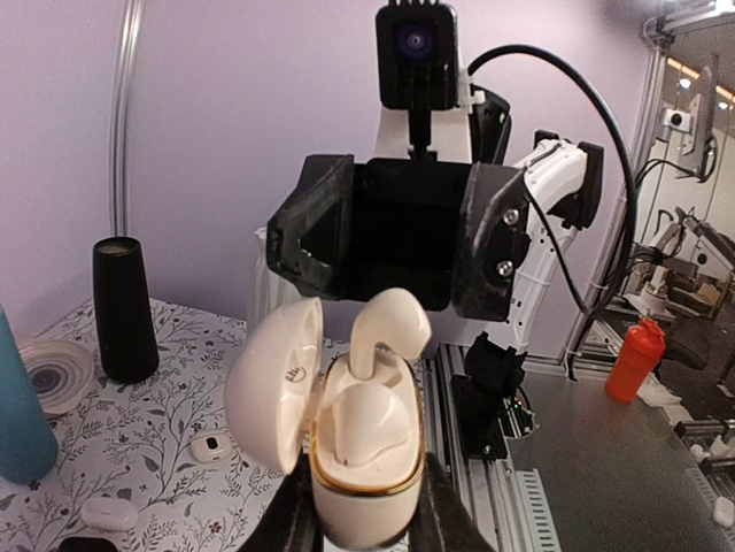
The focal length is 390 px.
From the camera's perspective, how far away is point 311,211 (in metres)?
0.13

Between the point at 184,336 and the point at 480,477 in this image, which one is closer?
the point at 480,477

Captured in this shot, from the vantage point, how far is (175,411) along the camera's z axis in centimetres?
49.3

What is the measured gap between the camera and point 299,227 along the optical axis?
0.12 meters

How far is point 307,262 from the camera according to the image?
0.13 meters

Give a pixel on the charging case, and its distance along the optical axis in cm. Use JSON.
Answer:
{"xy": [356, 443], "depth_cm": 6.3}

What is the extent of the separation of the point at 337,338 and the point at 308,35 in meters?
0.58

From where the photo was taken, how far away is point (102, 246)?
0.46 meters

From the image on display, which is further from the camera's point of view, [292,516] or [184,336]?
[184,336]

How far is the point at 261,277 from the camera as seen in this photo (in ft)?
1.72

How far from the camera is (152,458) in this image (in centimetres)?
40.6

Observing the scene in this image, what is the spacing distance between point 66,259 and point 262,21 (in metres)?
0.58

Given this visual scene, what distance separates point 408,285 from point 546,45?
0.63 m

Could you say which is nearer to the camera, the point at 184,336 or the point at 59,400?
the point at 59,400

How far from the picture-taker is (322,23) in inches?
23.46

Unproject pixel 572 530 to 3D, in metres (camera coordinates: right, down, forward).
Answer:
(0.272, 0.338, 0.384)

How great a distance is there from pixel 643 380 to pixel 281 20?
3.251ft

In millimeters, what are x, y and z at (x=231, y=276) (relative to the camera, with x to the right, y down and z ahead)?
(-275, 12, 784)
